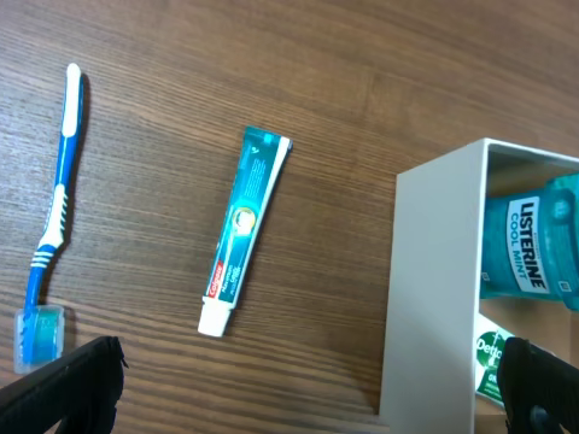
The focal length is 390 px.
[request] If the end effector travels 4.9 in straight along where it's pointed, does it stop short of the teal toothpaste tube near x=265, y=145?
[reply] yes
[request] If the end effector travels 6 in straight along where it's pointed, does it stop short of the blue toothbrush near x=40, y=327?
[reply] no
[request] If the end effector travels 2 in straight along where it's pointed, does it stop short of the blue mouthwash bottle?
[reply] yes
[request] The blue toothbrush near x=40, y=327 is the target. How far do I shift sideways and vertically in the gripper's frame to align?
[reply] left 6.1 in, down 3.2 in
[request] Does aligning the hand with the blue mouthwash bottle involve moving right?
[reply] yes
